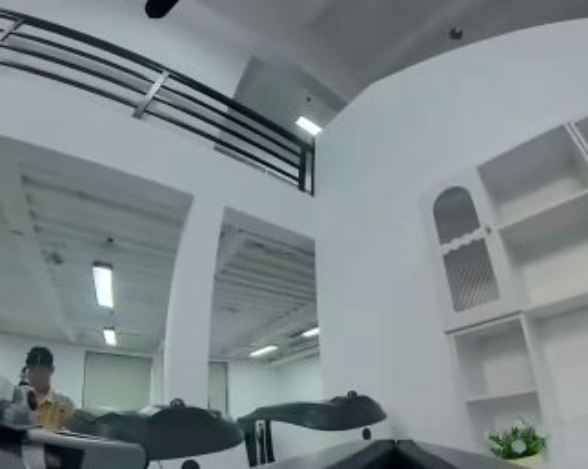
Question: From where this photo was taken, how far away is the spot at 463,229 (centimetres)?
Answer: Approximately 91.3 cm.

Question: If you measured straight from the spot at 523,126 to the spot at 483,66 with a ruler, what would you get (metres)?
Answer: Around 0.683 m, point to point.

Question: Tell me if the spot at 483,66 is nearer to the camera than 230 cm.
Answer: Yes.

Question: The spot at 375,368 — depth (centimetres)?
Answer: Around 134.9 cm.

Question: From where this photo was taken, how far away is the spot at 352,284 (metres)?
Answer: Close to 1.758 m.

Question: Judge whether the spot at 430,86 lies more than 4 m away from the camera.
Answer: No.

